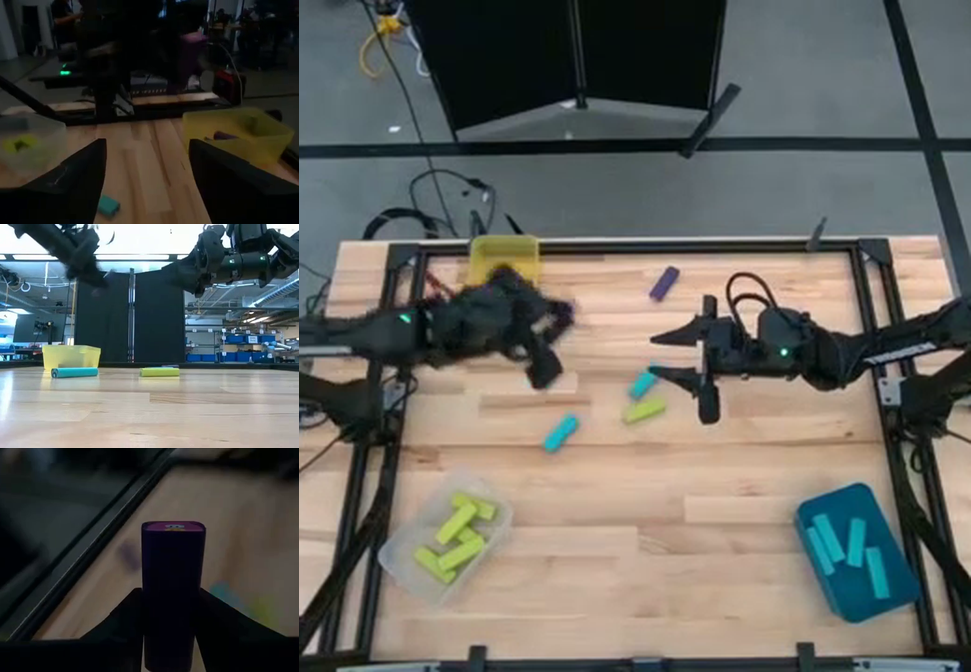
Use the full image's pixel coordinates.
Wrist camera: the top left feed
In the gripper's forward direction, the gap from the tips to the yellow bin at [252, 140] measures 9.2 in.
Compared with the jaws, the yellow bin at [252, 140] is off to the right.
